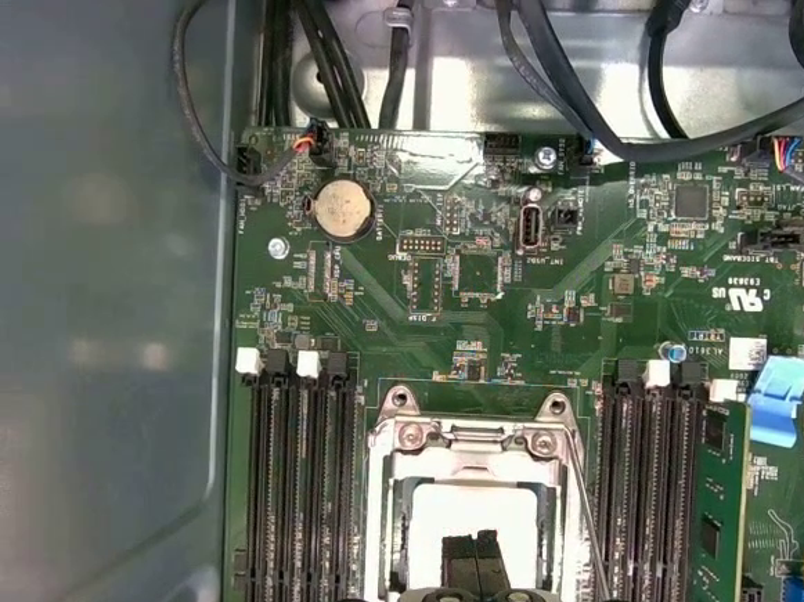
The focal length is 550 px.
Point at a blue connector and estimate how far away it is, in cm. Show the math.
Location: (779, 389)
Opposite edges: (765, 444), (788, 357)
Size in the image = √((788 - 765)² + (444 - 357)²) = 90 px
Real size ≈ 3.1 cm
Distance = focal length × real size / size in the image = 550 × 3.1 / 90 = 18.9 cm
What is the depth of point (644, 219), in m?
0.193
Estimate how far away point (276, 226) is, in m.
0.198
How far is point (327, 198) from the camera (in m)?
0.192
